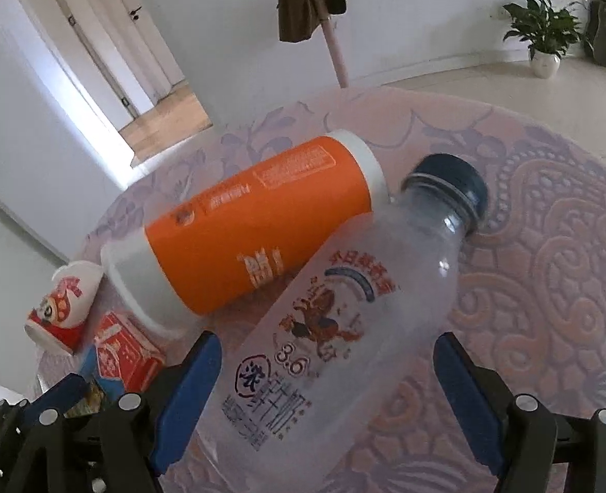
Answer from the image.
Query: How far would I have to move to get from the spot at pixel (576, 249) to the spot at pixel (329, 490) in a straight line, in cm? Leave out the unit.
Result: 17.3
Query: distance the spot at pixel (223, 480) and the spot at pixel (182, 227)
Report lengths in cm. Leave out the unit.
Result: 12.3
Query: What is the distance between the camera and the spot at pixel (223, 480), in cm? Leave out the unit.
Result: 12.4
